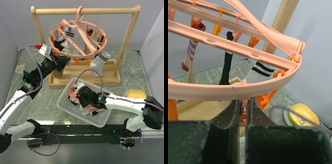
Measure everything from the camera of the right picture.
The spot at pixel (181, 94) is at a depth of 10.0 cm.
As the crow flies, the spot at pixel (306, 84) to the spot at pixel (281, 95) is 16.0 cm.
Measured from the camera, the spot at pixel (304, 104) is 82.7 cm away.
